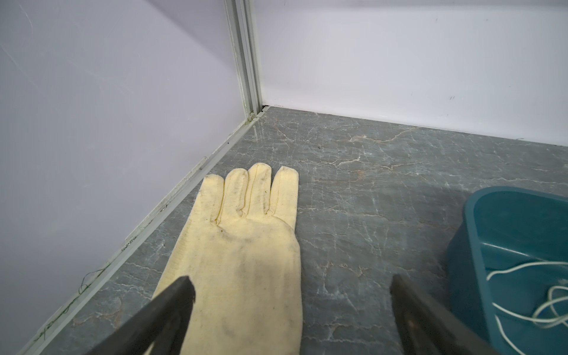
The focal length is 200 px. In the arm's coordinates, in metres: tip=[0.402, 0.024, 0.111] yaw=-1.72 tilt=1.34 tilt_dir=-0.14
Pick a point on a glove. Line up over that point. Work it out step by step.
Glove: pixel (235, 252)
Where the gripper would land: (291, 342)
Gap right in the picture: about -0.055 m
Gap up in the picture: about 0.072 m
Picture right, in the arm's axes = (cos(yaw), sin(yaw)) = (cos(-1.72), sin(-1.72)) = (-0.149, -0.989)
Picture up, in the arm's axes = (-sin(yaw), cos(yaw)) = (0.989, -0.149)
Move = gap right * picture right + gap up * picture up = -0.055 * (-0.149, -0.989) + 0.072 * (0.989, -0.149) = (0.079, 0.044) m
Goal = tip + move = (0.402, 0.024) + (0.079, 0.044) = (0.481, 0.068) m
Length of the move = sqrt(0.079^2 + 0.044^2) = 0.090 m
Lined up before moving (within 0.02 m)? 0.090 >= 0.02, so no
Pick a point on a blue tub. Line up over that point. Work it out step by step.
Blue tub: pixel (513, 230)
Where the gripper would land: (291, 342)
Gap right in the picture: about 0.206 m
Gap up in the picture: about 0.067 m
Picture right, in the arm's axes = (cos(yaw), sin(yaw)) = (cos(-1.72), sin(-1.72)) = (-0.149, -0.989)
Picture up, in the arm's axes = (-sin(yaw), cos(yaw)) = (0.989, -0.149)
Move = gap right * picture right + gap up * picture up = 0.206 * (-0.149, -0.989) + 0.067 * (0.989, -0.149) = (0.036, -0.214) m
Goal = tip + move = (0.402, 0.024) + (0.036, -0.214) = (0.438, -0.190) m
Length of the move = sqrt(0.036^2 + (-0.214)^2) = 0.217 m
Lined up before moving (within 0.02 m)? 0.217 >= 0.02, so no
